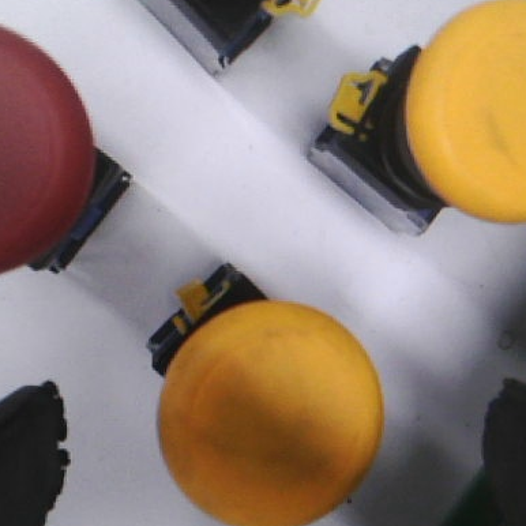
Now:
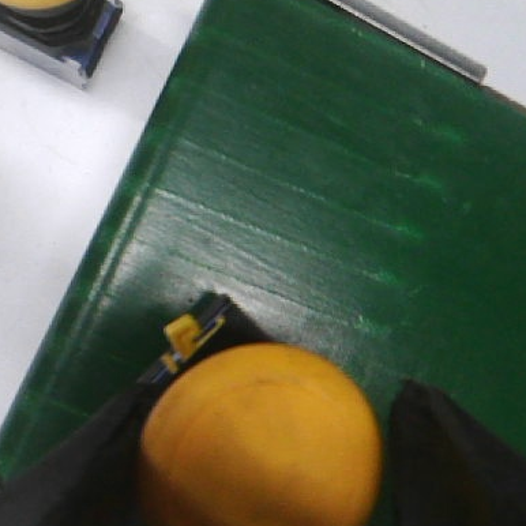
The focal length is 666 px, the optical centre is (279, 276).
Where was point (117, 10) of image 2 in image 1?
hidden
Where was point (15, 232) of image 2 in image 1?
hidden
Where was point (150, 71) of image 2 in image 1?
[473, 218]
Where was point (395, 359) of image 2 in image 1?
out of view
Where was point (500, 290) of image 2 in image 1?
out of view
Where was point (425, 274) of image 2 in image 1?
out of view
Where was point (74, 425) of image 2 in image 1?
out of view
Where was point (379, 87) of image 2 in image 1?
out of view
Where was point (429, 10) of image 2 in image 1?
out of view
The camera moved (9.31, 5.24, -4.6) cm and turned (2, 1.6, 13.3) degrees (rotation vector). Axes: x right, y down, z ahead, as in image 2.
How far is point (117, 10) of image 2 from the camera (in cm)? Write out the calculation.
Same point in image 1: hidden, so can't triangulate
Depth ≈ 22.5 cm
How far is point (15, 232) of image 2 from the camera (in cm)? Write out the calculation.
Same point in image 1: hidden, so can't triangulate
Depth ≈ 23.2 cm
